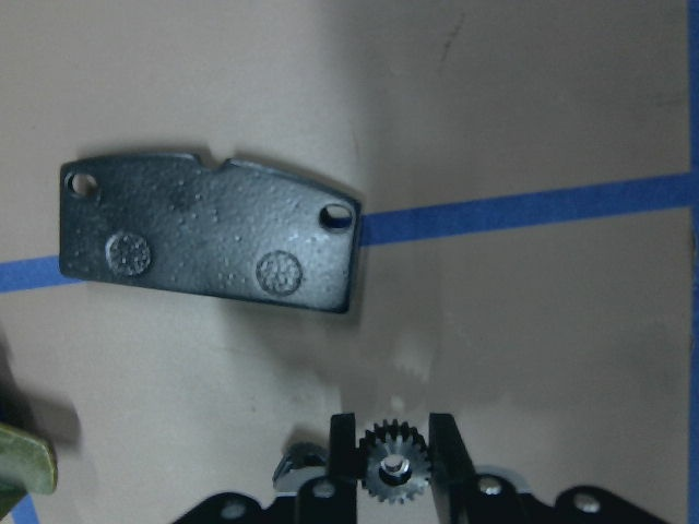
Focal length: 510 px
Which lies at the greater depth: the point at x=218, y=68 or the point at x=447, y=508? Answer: the point at x=218, y=68
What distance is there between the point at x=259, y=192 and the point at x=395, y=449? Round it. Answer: 8 centimetres
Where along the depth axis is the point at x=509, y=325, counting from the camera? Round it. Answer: 16 centimetres
